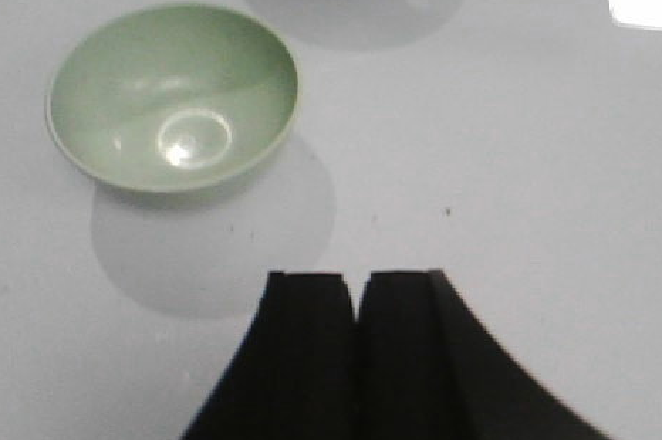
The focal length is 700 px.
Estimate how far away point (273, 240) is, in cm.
39.3
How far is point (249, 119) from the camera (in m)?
0.443
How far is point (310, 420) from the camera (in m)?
0.078
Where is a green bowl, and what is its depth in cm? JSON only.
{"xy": [175, 98], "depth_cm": 45.0}
